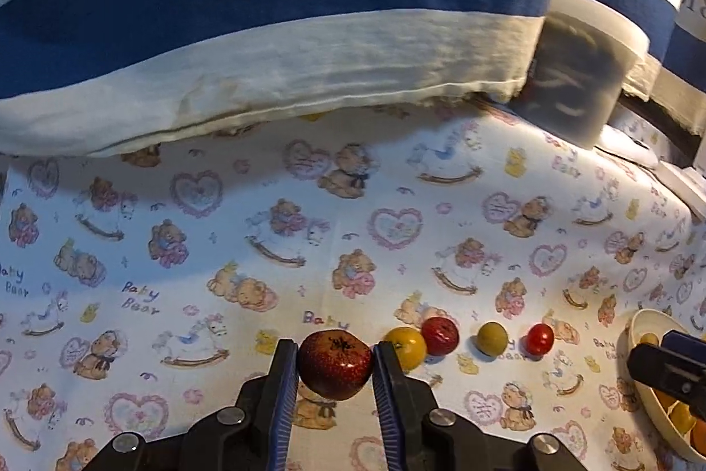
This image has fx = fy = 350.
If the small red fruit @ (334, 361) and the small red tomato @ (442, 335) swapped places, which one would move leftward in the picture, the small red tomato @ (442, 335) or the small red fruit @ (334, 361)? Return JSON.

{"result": "the small red tomato"}

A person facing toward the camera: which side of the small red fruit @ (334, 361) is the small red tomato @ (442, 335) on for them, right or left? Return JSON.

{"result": "left"}

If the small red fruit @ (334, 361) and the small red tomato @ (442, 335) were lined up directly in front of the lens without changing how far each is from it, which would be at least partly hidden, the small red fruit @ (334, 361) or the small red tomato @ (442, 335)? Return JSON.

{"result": "the small red tomato"}

